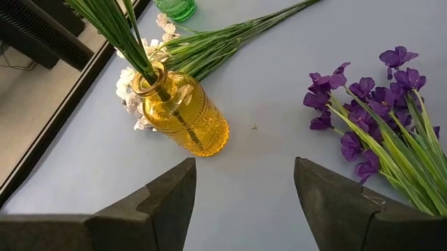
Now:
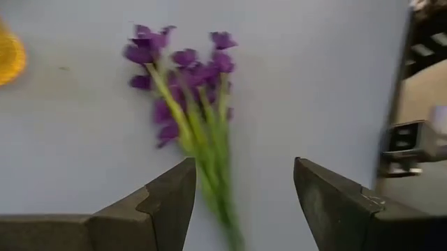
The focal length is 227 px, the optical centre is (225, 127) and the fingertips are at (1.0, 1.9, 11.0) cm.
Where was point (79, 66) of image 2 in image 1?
[266, 123]
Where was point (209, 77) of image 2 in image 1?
[395, 100]
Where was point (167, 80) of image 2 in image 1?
[349, 114]
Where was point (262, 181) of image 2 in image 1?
out of view
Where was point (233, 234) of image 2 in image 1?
out of view
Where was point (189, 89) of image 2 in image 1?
[380, 117]
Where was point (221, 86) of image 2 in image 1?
[414, 105]
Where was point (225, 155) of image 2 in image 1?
out of view
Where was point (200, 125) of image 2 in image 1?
[404, 153]
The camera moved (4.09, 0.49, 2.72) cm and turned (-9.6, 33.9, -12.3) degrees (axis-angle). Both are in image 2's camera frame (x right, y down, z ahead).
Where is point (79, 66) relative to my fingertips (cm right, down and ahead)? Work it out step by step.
Same point in image 1: (266, 123)
Lens distortion: small
Without the rotation = (266, 123) rotated by (9.6, -33.9, 12.3) degrees = (130, 76)
Disparity in x = 130 - 79 = 51 px
Pixels from centre = 130 - 225 = -95 px
Depth = (focal length * move right - pixels from centre * move ahead) / disparity = (227 * 4.09 - (-95) * 2.72) / 51 = (928.43 - (-258.4)) / 51 = 1186.83 / 51 = 23.3 cm
Right of the camera ≈ -15.2 cm
Down from the camera ≈ -6.4 cm
From the fingertips = (right, down, depth) - fingertips = (-15.2, -6.4, 23.3) - (1.0, 1.9, 11.0) = (-16.2, -8.3, 12.3) cm
Between the fingers? no
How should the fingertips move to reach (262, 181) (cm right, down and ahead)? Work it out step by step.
Same point in image 1: out of view, so can't triangulate
Depth ≈ 25.4 cm
Right of the camera = (x - centre x) * depth / focal length = (262 - 225) * 25.4 / 227 = 4.1 cm
Down from the camera = (y - centre y) * depth / focal length = (181 - 127) * 25.4 / 227 = 6.0 cm
From the fingertips = (right, down, depth) - fingertips = (4.1, 6.0, 25.4) - (1.0, 1.9, 11.0) = (3.1, 4.1, 14.4) cm
Between the fingers? no
